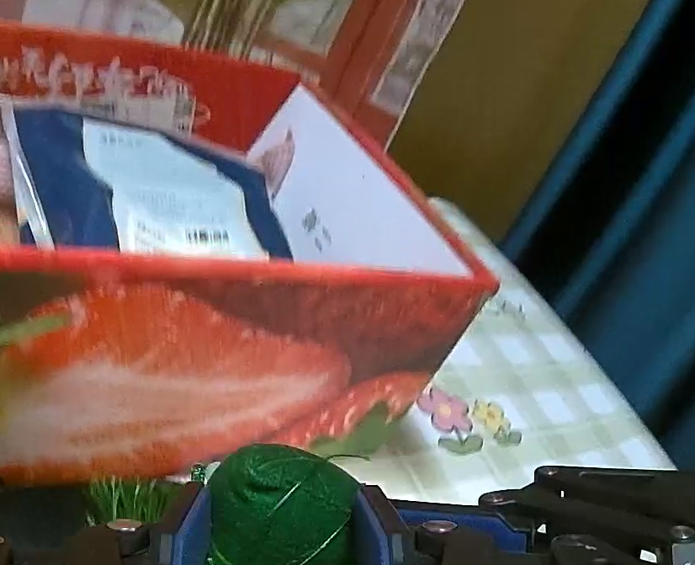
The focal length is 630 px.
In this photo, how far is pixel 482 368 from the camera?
45.5 centimetres

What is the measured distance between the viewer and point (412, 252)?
31.0 centimetres

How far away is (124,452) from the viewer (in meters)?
0.236

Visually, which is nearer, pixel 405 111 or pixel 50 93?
pixel 50 93

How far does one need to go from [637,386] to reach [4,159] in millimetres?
575

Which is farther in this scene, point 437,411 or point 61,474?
point 437,411

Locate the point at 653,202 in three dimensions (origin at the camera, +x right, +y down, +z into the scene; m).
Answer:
(0.366, -0.102, 0.683)

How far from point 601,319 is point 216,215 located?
49.5 cm

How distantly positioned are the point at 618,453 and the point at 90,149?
42.5cm

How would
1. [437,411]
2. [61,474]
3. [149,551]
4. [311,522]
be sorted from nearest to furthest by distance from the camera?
[149,551]
[311,522]
[61,474]
[437,411]

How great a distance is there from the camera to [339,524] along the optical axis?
0.419ft

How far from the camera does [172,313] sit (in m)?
0.199

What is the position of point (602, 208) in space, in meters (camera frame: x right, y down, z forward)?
(0.331, -0.101, 0.762)

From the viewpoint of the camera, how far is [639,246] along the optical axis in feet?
2.159

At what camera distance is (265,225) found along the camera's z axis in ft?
1.079

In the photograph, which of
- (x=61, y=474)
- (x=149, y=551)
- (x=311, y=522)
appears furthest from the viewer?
(x=61, y=474)

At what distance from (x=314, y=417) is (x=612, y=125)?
623 mm

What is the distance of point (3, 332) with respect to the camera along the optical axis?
170mm

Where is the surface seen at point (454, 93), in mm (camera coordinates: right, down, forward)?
(121, -209, 666)

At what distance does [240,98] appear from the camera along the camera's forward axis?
1.306 ft

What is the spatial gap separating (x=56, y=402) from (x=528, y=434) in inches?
12.63

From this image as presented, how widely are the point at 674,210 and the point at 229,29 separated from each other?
0.471 m

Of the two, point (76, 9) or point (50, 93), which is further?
point (76, 9)
